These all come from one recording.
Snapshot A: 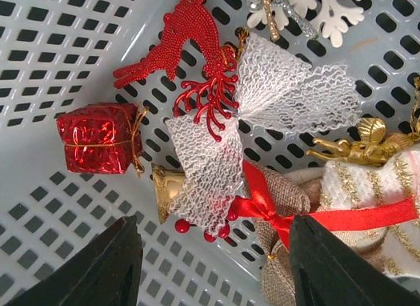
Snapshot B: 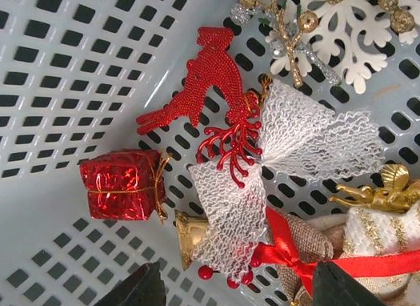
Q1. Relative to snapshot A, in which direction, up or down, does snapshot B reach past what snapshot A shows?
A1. up

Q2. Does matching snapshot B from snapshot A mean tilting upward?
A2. yes

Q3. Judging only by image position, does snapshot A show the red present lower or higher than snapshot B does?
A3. higher

